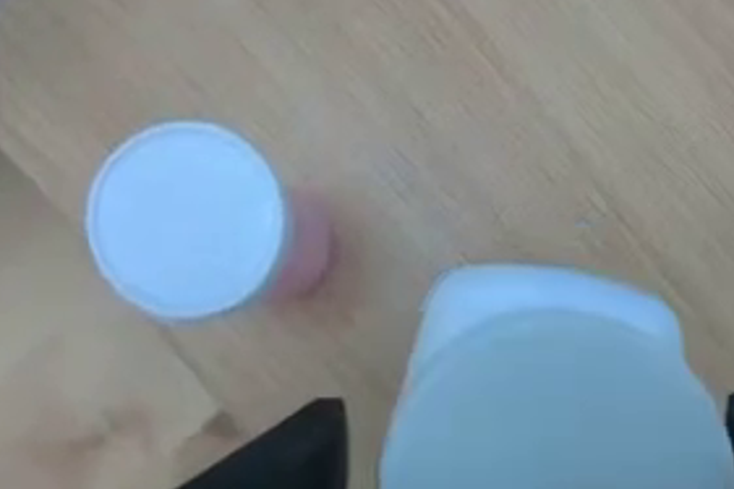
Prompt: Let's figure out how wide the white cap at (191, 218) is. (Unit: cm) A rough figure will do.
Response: About 3 cm, judging by the image.

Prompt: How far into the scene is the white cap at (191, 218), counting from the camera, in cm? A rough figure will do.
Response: 11 cm.

